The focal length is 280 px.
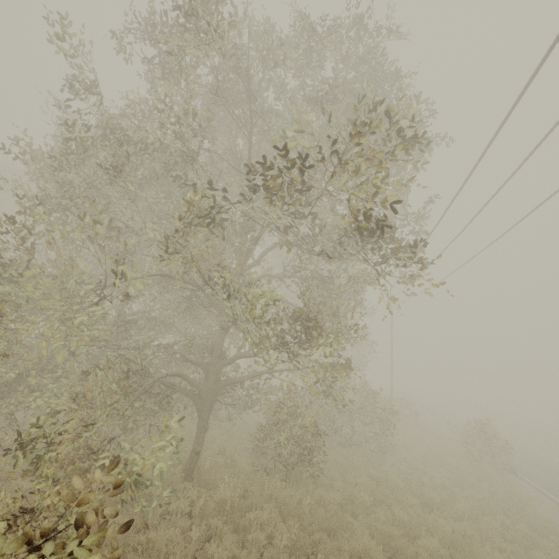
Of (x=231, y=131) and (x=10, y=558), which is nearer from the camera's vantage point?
(x=10, y=558)

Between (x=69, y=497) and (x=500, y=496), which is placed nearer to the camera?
(x=69, y=497)

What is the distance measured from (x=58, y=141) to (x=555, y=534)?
2329cm

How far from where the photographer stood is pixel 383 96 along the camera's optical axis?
7.73 m

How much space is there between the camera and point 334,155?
670 centimetres

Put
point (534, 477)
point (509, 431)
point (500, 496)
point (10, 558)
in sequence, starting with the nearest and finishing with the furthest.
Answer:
point (10, 558)
point (500, 496)
point (534, 477)
point (509, 431)

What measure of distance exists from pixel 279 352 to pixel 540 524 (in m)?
12.7

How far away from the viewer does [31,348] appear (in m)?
8.77

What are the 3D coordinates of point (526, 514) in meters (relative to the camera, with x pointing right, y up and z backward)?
(10.40, -9.92, -11.78)

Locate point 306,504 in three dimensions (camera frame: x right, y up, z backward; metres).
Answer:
(0.82, -6.93, -8.62)

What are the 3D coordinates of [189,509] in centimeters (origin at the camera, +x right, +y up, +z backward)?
(-236, -600, -728)

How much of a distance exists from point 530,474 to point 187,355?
22.9 metres

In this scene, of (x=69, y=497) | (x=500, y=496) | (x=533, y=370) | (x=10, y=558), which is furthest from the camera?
(x=533, y=370)

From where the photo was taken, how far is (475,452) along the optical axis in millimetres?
17641

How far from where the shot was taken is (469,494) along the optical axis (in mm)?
12055

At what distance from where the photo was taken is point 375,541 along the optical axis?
777 centimetres

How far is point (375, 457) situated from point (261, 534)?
1047cm

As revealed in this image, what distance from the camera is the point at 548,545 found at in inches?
351

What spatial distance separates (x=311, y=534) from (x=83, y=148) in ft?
38.4

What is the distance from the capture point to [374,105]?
11.8 feet

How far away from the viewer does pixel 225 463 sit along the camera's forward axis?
1084cm
